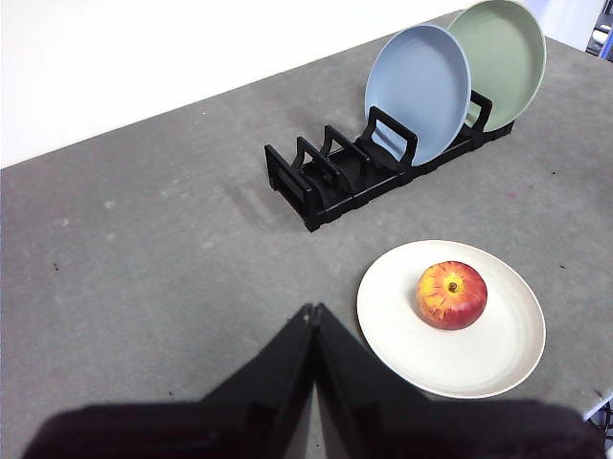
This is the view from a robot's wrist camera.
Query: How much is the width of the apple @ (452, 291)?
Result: Approximately 7.3 centimeters.
